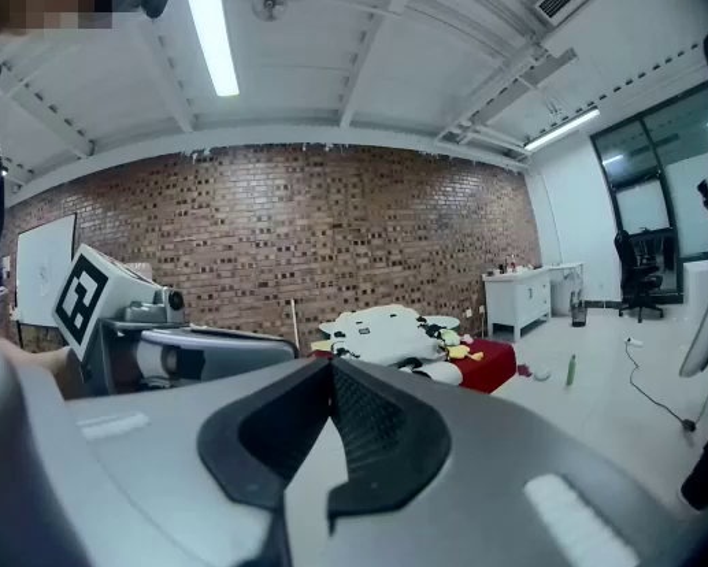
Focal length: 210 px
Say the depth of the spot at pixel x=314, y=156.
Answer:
Approx. 1.80 m.
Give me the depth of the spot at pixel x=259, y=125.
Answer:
Approx. 1.62 m.
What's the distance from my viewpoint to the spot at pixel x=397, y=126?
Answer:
Approx. 2.14 m.
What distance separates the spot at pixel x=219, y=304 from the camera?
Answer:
Approx. 1.59 m.
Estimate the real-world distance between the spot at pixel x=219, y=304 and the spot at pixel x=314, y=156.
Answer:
Approx. 1.69 m.
